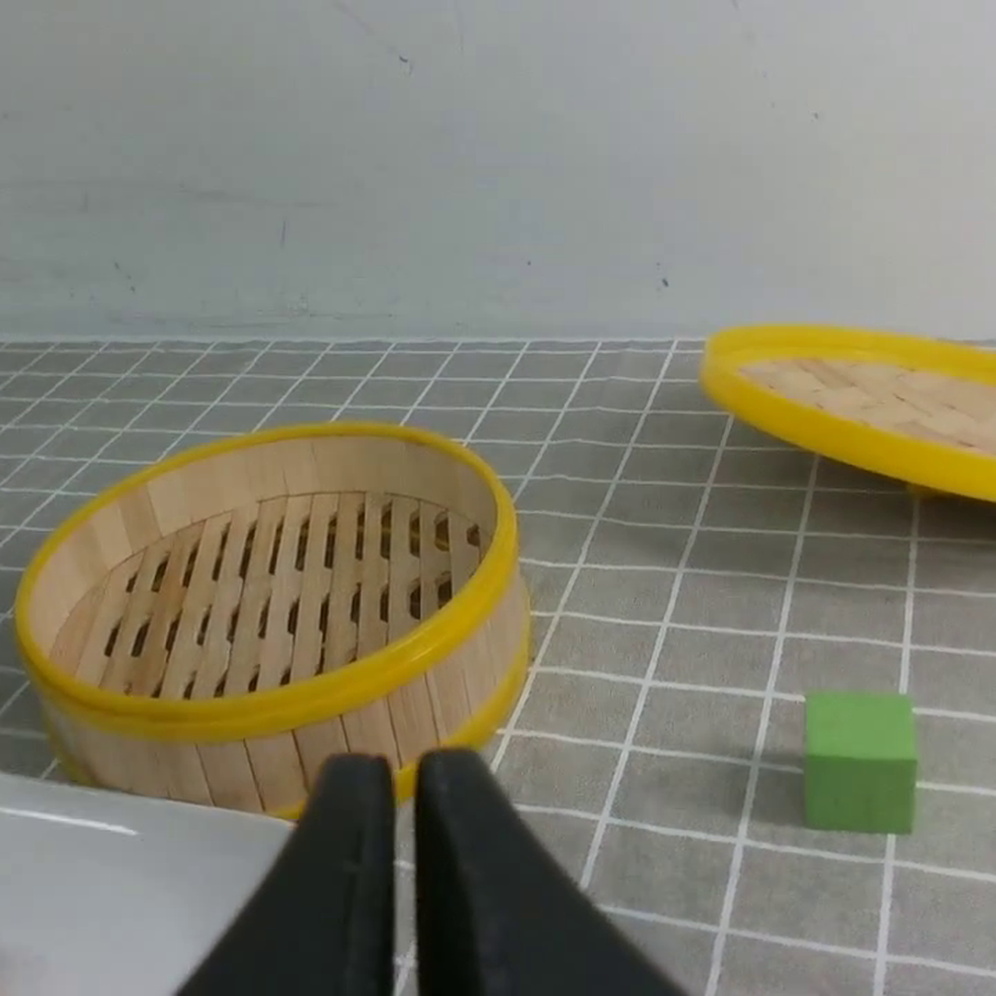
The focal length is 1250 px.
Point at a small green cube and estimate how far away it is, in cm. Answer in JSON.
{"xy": [858, 724], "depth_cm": 43.2}
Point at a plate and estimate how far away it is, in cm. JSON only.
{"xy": [90, 880], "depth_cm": 47.8}
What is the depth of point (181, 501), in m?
0.641
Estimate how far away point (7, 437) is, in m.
0.860
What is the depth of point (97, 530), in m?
0.607
